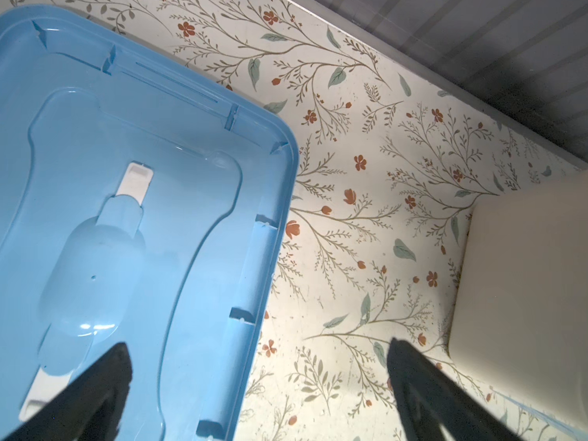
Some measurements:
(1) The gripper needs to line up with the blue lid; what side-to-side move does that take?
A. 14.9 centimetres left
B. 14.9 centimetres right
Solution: A
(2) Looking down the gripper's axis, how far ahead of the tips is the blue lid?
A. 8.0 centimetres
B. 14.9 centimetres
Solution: A
